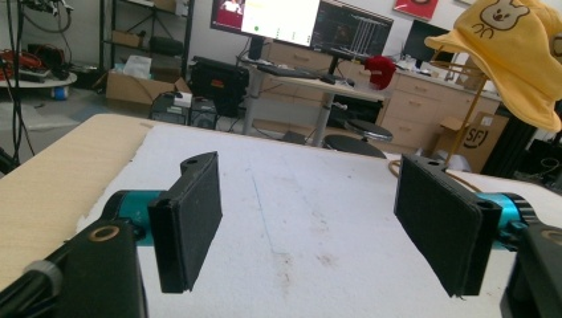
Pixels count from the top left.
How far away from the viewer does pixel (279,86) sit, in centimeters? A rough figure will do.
264 centimeters
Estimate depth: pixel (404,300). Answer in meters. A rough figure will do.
0.21 meters
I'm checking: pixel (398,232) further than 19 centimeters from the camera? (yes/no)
Yes
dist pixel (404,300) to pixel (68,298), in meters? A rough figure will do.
0.22 meters
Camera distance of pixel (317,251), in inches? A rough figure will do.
9 inches
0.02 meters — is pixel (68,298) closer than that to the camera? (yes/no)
No
